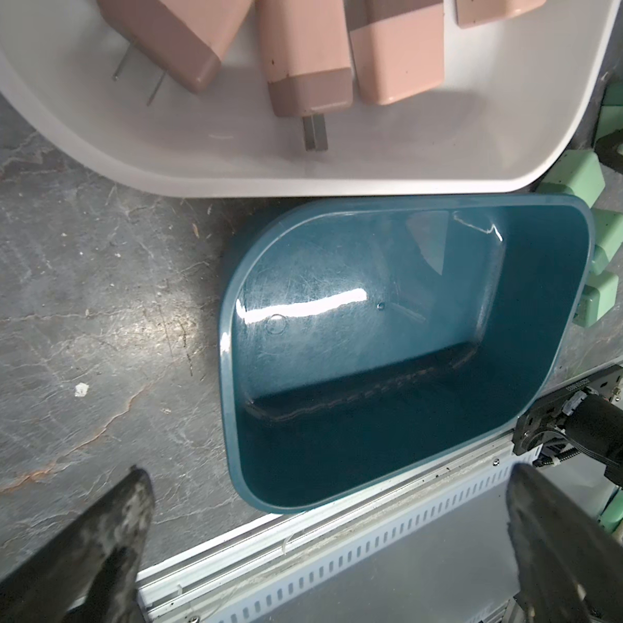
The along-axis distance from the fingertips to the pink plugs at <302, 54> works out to 10.4 centimeters.
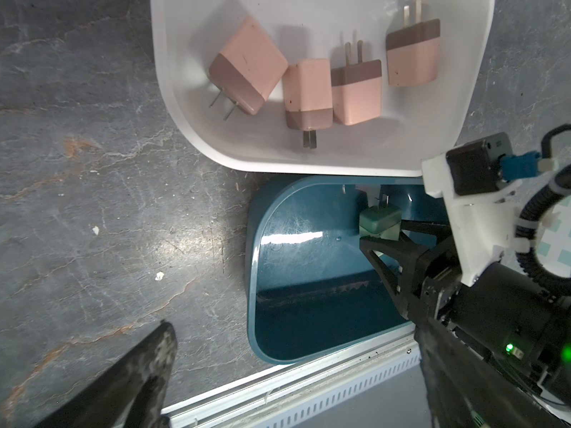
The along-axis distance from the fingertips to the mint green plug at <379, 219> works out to 15.7 centimeters.
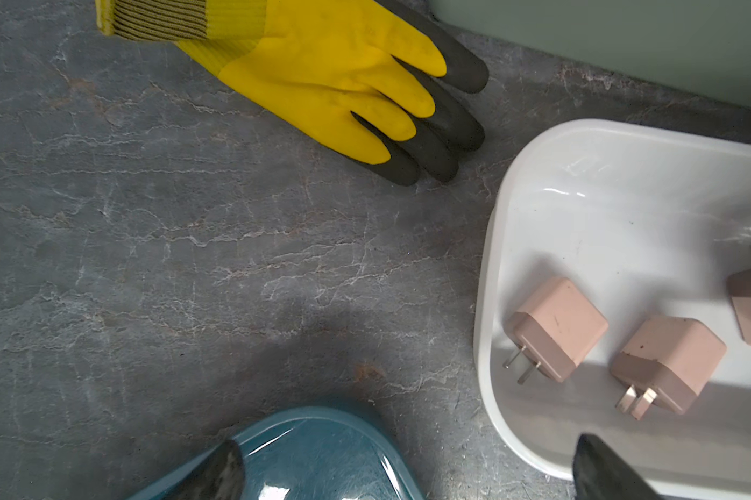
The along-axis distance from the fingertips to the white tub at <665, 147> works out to 12.3 centimeters.
